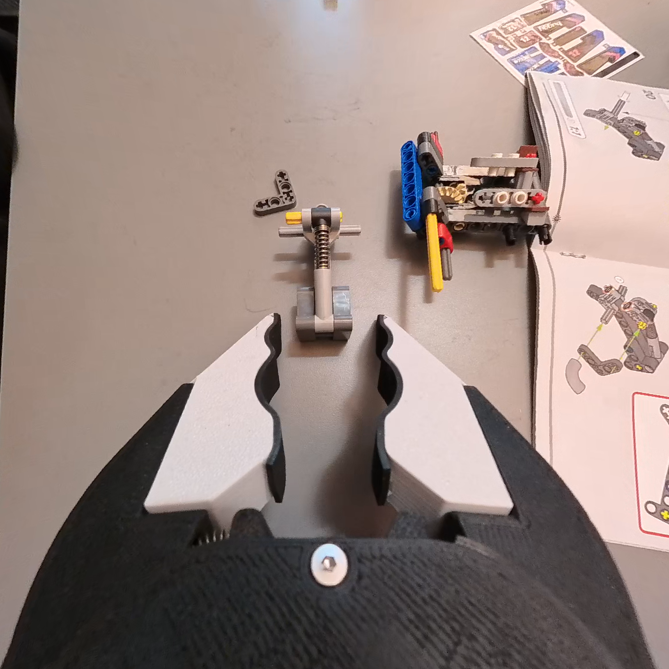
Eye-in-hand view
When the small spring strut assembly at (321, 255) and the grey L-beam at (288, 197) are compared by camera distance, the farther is the grey L-beam.
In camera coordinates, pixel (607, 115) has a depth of 19 cm.
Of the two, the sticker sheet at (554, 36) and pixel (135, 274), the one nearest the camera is pixel (135, 274).
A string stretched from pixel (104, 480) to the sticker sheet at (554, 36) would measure 34 cm.
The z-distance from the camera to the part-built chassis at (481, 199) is 16 cm.
